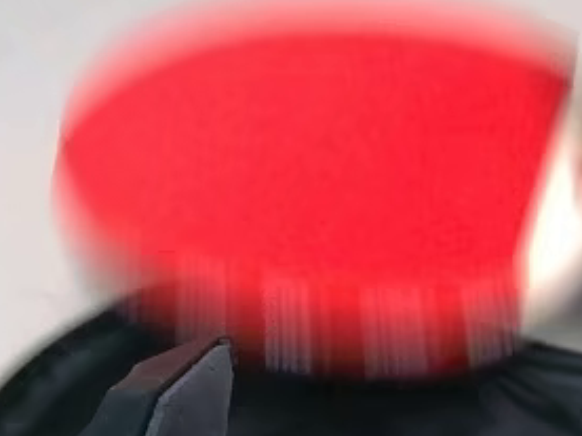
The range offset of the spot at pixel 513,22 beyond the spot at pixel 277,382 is 15.6 cm.
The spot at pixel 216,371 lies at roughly 12.2 cm from the camera.
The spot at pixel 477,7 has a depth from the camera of 43.6 cm.
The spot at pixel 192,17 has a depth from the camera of 44.8 cm.
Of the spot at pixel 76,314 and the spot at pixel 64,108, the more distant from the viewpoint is the spot at pixel 64,108.
